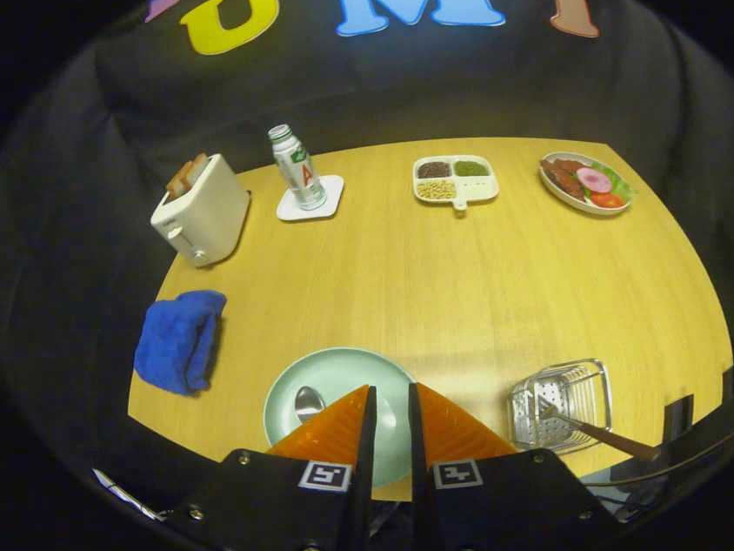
Operator: i need the depth for the spoon at <308, 402>
Options: 312 mm | 203 mm
Robot: 312 mm
Operator: Compare the depth of the wooden table at <459, 284> and the divided snack tray at <455, 181>; which is closer to the camera?
Options: the wooden table | the divided snack tray
Robot: the wooden table
Operator: From this vantage point, how far off is the spot at <507, 392>?
Options: 134 mm | 277 mm
Robot: 277 mm
Operator: depth from camera for the white toaster at <203, 210>
Options: 380 mm | 1604 mm | 614 mm | 992 mm
Robot: 380 mm
Operator: The white coaster at <330, 195> or the spot at <193, 311>, which one's closer?
Options: the white coaster at <330, 195> | the spot at <193, 311>
Robot: the spot at <193, 311>
Operator: The pale green plate at <342, 379> vs the spot at <247, 174>: is the first one nearer the camera?
Options: Yes | No
Robot: Yes
Operator: Which of these two is further from the camera: the spot at <275, 297>, the blue cloth at <179, 340>?
Options: the blue cloth at <179, 340> | the spot at <275, 297>
Robot: the spot at <275, 297>
